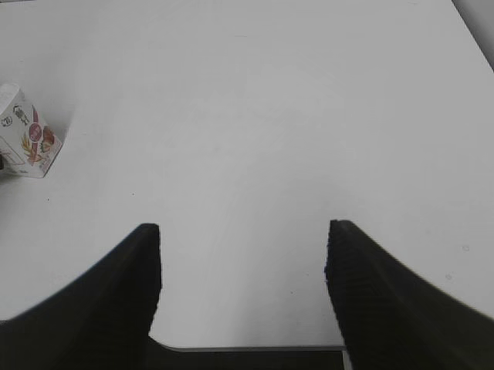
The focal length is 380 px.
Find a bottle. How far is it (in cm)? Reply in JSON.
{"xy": [27, 142], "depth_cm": 38.8}
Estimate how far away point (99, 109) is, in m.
0.482
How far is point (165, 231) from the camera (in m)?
0.371
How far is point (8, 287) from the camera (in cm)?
34.8
